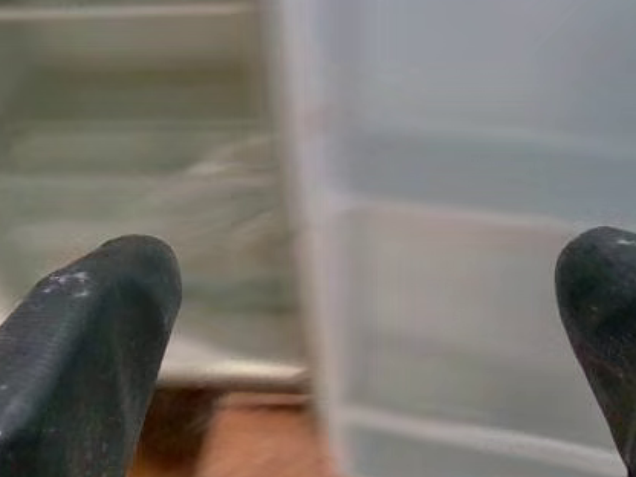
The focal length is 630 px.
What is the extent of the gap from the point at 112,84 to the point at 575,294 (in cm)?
83.0

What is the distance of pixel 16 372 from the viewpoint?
6.1 centimetres

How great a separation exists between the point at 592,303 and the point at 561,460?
0.427m

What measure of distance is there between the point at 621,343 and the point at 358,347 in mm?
349

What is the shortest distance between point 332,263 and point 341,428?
185 mm

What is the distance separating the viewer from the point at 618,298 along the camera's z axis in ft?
0.270

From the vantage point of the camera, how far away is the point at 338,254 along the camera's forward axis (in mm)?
364

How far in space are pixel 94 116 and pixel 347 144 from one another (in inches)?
22.49

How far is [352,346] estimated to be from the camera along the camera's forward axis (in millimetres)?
424

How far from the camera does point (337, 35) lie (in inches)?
10.80

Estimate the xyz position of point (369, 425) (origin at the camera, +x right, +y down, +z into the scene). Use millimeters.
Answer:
(41, 148, 487)

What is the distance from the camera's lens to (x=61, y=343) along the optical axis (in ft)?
0.212

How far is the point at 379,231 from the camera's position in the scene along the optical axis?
346mm

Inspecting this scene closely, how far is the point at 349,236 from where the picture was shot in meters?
0.353

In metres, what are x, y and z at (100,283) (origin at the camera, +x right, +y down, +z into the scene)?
(-0.026, 0.005, 0.075)

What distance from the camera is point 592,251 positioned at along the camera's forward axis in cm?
9.4

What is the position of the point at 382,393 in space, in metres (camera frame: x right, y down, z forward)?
(0.048, 0.115, 0.457)

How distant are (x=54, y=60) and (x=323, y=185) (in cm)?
66.7
